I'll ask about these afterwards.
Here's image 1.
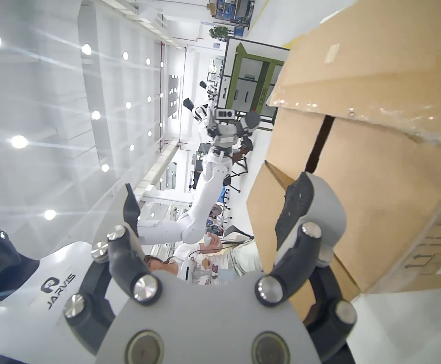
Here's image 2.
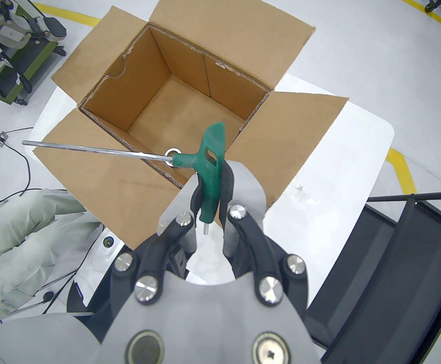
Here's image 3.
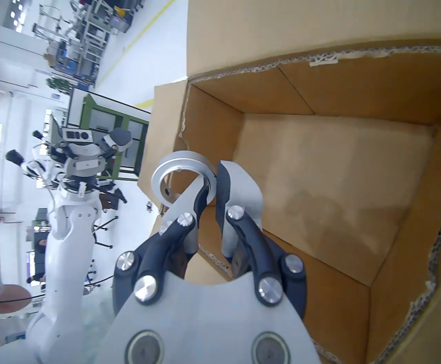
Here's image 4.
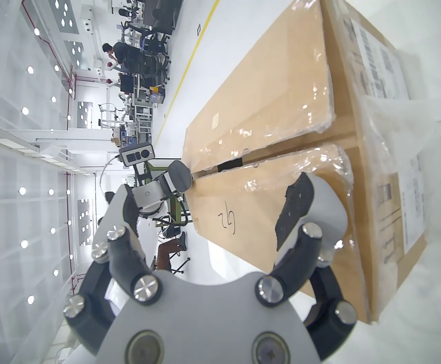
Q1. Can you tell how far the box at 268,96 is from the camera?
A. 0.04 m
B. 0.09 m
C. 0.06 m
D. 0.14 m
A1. D. 0.14 m

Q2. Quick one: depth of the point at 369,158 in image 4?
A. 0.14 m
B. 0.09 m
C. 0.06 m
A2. B. 0.09 m

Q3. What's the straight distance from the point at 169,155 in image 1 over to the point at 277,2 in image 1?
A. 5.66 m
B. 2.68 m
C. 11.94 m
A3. A. 5.66 m

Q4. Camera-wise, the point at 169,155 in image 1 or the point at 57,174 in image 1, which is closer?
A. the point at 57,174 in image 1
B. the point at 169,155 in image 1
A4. A. the point at 57,174 in image 1

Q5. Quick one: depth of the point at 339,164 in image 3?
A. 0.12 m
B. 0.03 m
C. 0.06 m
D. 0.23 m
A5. D. 0.23 m

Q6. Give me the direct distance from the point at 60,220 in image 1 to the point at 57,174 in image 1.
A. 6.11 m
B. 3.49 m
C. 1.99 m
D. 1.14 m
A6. D. 1.14 m

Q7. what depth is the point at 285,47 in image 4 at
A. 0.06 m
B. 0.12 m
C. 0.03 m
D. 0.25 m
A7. B. 0.12 m

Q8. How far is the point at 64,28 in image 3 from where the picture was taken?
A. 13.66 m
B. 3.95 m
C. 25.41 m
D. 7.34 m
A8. B. 3.95 m

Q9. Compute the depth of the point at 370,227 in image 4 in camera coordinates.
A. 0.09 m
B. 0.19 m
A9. A. 0.09 m

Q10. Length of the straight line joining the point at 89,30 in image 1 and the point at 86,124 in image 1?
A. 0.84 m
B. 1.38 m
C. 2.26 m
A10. C. 2.26 m

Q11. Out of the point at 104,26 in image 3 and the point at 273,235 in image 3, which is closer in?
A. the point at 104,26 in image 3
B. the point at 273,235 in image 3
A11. B. the point at 273,235 in image 3

